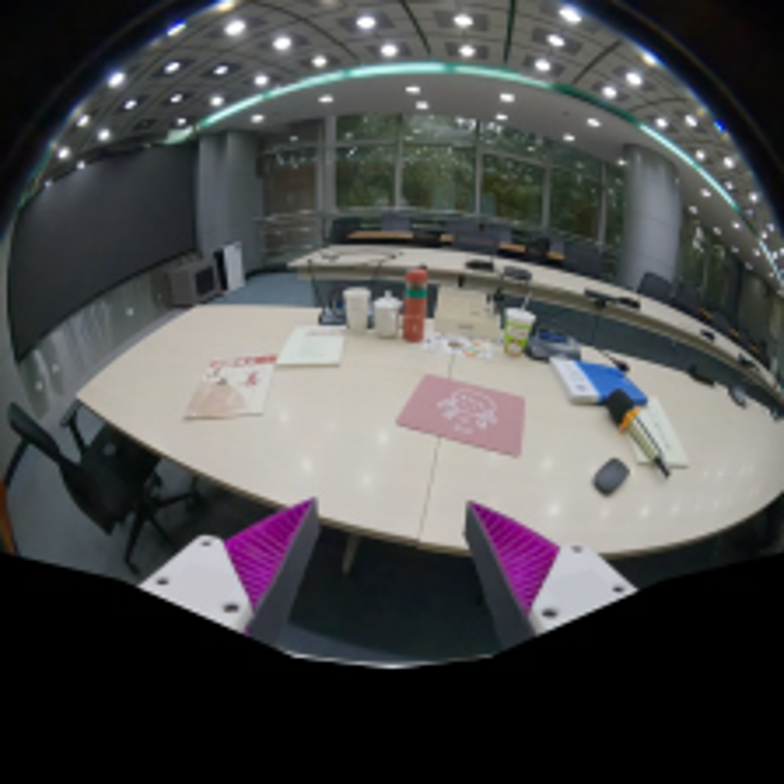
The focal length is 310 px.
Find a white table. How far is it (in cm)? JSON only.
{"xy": [351, 439], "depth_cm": 58.6}
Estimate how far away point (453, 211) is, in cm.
461.1
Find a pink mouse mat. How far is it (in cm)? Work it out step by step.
Location: (460, 414)
Endpoints: (409, 399), (521, 427)
Span in pixels = √((521 - 409)² + (427 - 399)²) = 115 px
True span ≈ 25.7 cm
Distance from the camera = focal length × true span / span in pixels = 310 × 25.7 / 115 = 69.3 cm
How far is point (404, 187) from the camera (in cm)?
446.2
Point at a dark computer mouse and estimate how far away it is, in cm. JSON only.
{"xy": [610, 477], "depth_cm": 46.2}
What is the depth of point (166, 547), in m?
0.949
